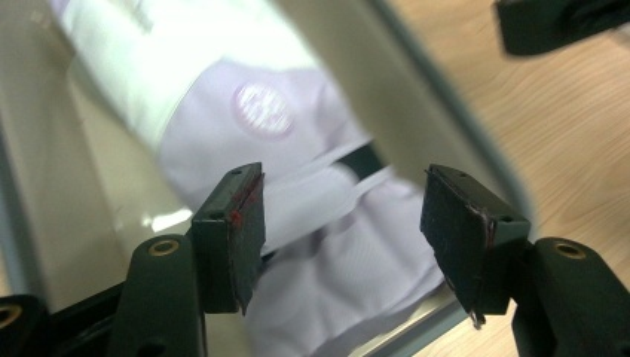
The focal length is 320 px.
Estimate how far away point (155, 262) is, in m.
0.063
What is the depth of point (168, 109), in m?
0.130
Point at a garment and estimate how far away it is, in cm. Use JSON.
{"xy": [217, 85], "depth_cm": 13.6}
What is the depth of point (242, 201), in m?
0.079
